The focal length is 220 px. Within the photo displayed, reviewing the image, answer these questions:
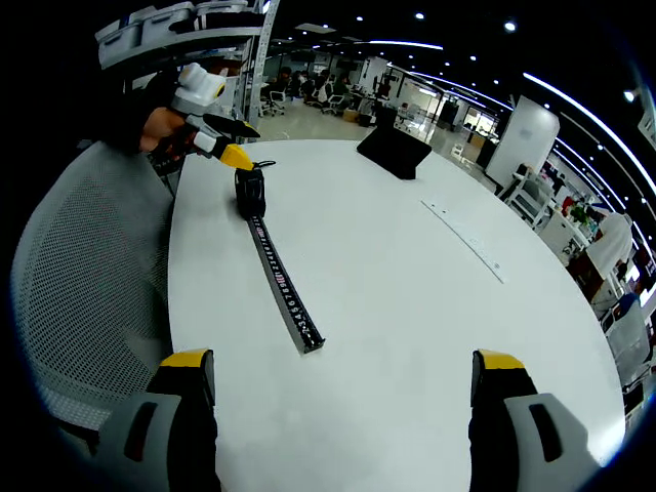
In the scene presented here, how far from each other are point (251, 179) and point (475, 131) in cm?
648.7

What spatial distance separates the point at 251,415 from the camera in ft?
0.531

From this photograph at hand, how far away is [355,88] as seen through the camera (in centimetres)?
432.0

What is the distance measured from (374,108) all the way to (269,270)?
536.9 centimetres

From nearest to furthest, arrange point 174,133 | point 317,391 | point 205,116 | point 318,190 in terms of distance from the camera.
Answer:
1. point 317,391
2. point 174,133
3. point 205,116
4. point 318,190

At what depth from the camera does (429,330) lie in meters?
0.276

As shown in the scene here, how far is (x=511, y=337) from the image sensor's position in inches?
11.17

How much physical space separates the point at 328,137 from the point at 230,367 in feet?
11.467

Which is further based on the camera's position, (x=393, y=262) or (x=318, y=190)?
(x=318, y=190)

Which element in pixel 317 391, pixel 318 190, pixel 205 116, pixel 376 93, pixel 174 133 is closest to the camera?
pixel 317 391

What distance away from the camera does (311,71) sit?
14.394 ft

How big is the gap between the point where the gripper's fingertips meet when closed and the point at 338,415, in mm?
124

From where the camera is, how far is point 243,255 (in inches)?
11.95

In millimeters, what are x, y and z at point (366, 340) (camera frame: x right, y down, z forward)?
(37, 110, 251)

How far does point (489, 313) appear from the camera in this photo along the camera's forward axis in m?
0.317

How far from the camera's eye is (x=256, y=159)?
538 millimetres

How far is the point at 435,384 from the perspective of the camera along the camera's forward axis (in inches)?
8.60

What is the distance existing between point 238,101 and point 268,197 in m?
1.241

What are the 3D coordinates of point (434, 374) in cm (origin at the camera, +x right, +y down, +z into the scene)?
(12.6, 15.9, 22.9)

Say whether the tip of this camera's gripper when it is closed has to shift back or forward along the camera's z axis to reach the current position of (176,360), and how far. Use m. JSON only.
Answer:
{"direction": "back", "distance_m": 0.046}

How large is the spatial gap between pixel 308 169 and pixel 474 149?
20.182 ft

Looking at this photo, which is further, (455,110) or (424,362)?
(455,110)

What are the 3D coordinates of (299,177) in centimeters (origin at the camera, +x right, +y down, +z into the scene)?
(-8.8, -17.8, 49.8)

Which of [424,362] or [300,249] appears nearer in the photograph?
[424,362]

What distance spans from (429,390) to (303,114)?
5054mm

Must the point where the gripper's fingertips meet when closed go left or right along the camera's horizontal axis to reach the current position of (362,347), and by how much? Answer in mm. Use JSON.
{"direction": "right", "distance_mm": 27}

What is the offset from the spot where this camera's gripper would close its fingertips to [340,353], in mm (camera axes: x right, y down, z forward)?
(1, 56, 109)
